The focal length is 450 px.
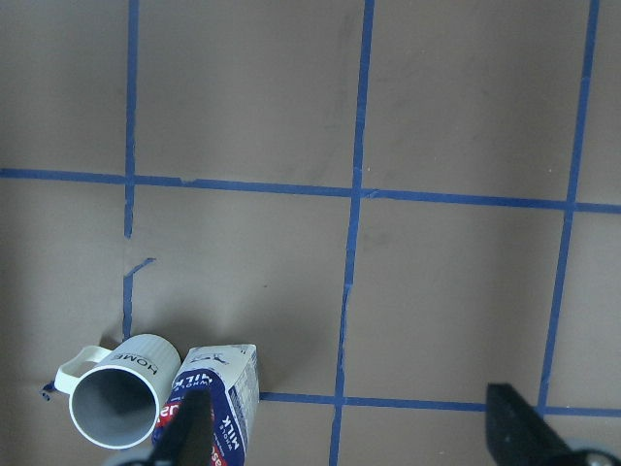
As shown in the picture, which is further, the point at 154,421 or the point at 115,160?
the point at 115,160

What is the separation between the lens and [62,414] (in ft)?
1.688

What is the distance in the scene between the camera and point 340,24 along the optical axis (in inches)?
18.29

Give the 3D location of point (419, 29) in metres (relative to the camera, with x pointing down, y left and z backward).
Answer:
(-0.209, -0.108, -0.466)

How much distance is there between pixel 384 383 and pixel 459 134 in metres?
0.291

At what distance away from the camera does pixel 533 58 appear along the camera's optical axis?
0.472 m

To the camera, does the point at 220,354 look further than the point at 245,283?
No

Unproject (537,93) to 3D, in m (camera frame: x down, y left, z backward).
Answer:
(-0.145, -0.235, -0.477)

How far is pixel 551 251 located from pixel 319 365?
0.950ft

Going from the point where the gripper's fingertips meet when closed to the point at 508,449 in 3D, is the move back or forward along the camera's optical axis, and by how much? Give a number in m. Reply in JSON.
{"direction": "back", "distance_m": 0.030}

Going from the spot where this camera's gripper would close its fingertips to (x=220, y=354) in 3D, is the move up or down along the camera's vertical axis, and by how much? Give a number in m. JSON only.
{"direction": "down", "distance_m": 0.068}

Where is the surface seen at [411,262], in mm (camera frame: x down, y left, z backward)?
(36, -106, -498)

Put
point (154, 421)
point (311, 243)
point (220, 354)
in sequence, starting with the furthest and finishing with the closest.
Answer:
point (311, 243) > point (220, 354) > point (154, 421)

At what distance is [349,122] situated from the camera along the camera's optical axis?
0.478 m

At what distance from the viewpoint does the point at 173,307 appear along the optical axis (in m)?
0.501

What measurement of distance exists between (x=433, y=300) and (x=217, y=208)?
260 mm

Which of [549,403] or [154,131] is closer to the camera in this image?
[154,131]

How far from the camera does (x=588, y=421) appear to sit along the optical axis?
0.526m

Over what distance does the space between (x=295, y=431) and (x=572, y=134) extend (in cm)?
45.4

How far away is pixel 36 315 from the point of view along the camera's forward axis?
0.499 metres

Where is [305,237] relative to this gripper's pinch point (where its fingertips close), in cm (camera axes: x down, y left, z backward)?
(-5.2, 2.3, -33.3)

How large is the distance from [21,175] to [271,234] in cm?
27.4

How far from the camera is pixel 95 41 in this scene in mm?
463

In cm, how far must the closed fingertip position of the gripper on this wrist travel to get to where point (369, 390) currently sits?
38.1

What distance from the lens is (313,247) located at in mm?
494

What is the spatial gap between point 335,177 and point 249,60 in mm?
151

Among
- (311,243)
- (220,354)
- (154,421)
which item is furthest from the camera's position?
(311,243)
